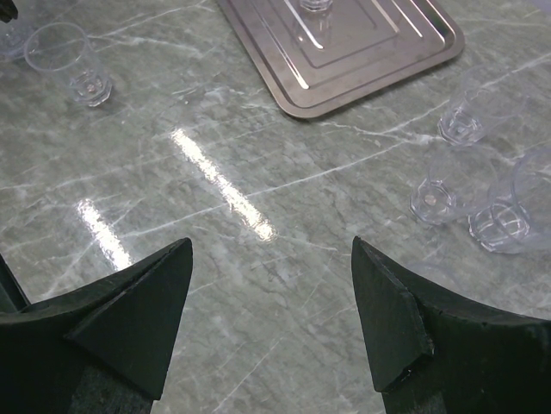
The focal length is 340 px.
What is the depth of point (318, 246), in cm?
35.0
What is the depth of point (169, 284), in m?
0.12
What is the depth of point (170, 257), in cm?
12.1
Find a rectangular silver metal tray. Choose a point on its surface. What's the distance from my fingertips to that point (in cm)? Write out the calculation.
Where the fingertips would meet: at (269, 247), depth ≈ 14.9 cm
Rectangular silver metal tray: at (320, 60), depth ≈ 42.5 cm
Forward = object depth - fingertip depth = 42.5 - 14.9 = 27.6 cm
Right of the fingertips ≈ 5.4 cm
Down from the fingertips ≈ -20.0 cm
Straight-line distance = √(forward² + right² + down²) = √(27.6² + 5.4² + (-20.0)²) = 34.5 cm
